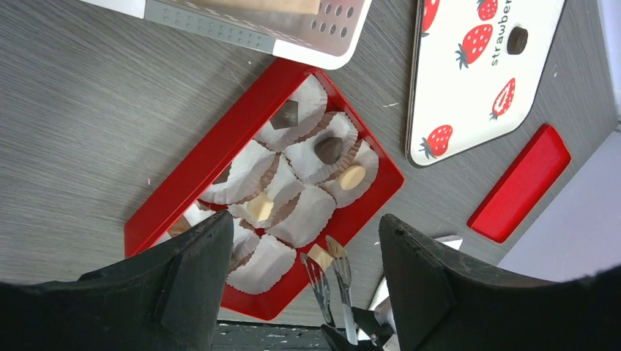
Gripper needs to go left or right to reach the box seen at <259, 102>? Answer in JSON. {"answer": "left"}
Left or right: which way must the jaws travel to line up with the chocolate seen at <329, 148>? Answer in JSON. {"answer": "right"}
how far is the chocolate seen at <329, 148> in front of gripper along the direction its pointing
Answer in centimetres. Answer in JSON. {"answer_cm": 17.5}
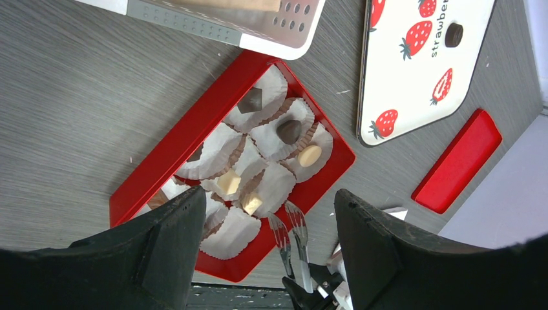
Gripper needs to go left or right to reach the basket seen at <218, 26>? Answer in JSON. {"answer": "left"}
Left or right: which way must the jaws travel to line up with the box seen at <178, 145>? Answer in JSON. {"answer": "left"}
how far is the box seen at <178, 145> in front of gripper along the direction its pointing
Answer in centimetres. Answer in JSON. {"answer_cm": 10.7}
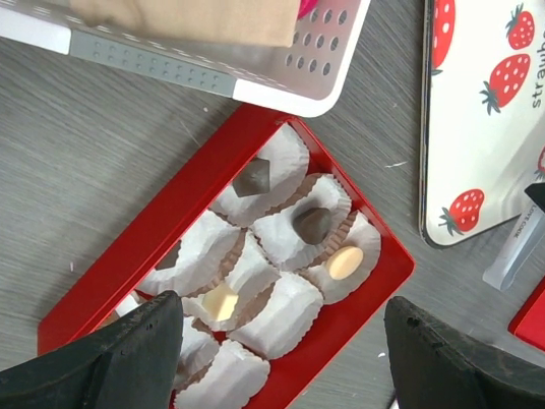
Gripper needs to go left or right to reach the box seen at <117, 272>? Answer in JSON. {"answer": "left"}
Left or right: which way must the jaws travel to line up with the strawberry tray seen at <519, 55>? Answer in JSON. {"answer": "right"}
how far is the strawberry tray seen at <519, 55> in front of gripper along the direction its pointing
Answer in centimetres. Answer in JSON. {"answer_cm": 32.8}
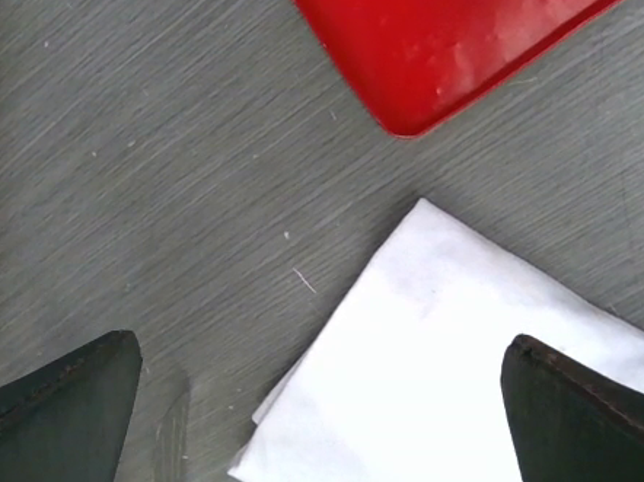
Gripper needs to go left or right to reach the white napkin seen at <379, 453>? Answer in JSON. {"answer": "right"}
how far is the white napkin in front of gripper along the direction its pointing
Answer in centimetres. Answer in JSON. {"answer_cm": 5.0}
